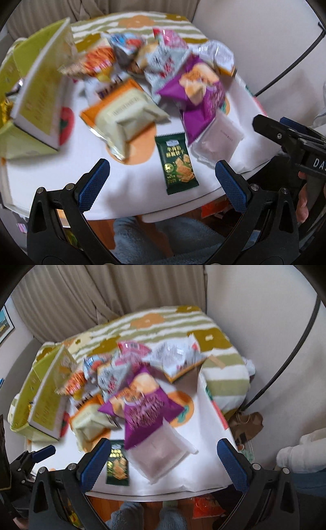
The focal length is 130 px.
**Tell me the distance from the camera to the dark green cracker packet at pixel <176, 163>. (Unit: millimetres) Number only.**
184

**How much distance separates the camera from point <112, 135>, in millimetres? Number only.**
151

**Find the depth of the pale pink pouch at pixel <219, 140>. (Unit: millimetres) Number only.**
182

